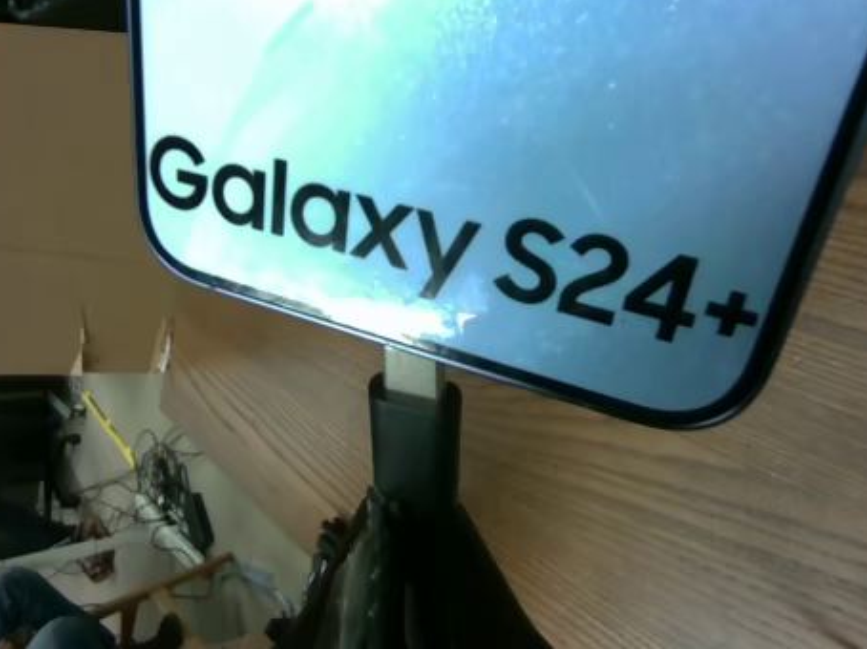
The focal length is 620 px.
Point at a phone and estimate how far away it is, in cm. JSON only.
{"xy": [497, 161], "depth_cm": 6.1}
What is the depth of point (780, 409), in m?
0.336
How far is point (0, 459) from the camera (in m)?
2.732
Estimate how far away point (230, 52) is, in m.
0.066
